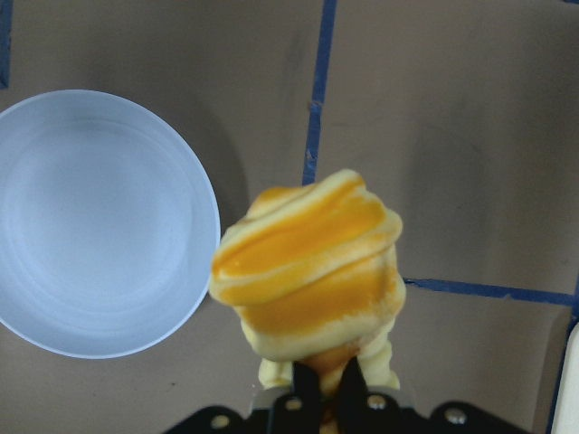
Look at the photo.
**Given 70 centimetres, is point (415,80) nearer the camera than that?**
yep

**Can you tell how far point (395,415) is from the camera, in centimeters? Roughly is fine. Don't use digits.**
eleven centimetres

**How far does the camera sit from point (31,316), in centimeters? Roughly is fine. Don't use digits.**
thirty-three centimetres

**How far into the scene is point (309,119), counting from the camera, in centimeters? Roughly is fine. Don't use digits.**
thirty-two centimetres

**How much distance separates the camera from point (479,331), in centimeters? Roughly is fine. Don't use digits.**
thirty-five centimetres

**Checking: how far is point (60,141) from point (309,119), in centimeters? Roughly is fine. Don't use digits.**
nineteen centimetres

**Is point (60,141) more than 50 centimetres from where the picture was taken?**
nope

